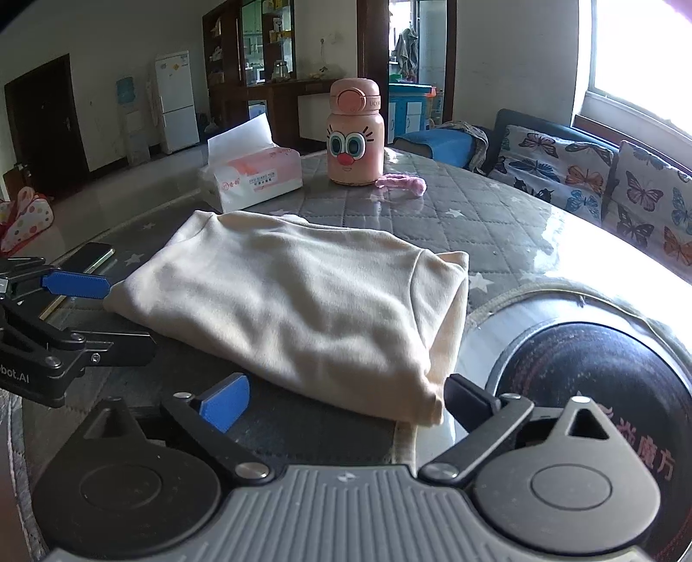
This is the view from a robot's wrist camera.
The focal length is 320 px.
Let me check the distance from the grey star-quilted table cover at (454, 208) to the pink cartoon-faced bottle at (355, 134). (in cm) No need to be exact.
=> 16
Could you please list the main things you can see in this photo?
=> Folded cream garment, tissue pack, pink bottle, cushions, fridge, robot gripper
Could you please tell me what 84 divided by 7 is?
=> 12
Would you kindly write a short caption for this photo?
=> A robot gripper faces a cream garment lying on a covered table in a sunlit home.
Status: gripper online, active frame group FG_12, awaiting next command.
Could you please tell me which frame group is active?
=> The active frame group is FG_12.
How far back from the lens is the surface at (297, 81)? (in cm) No need to be exact.
=> 209
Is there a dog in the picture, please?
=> No, there isn't.
